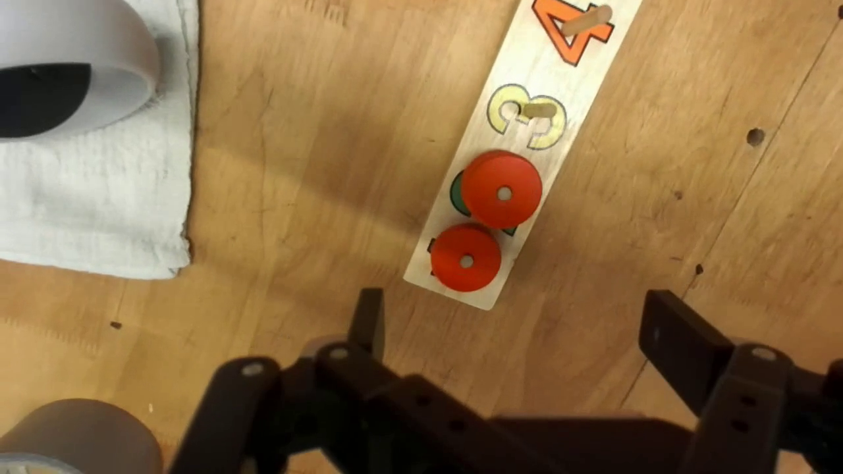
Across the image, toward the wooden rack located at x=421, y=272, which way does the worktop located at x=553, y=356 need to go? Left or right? left
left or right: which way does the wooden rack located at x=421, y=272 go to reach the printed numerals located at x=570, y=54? right
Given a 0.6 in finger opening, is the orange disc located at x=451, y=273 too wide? Yes.
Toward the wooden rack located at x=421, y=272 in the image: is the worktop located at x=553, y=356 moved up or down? up
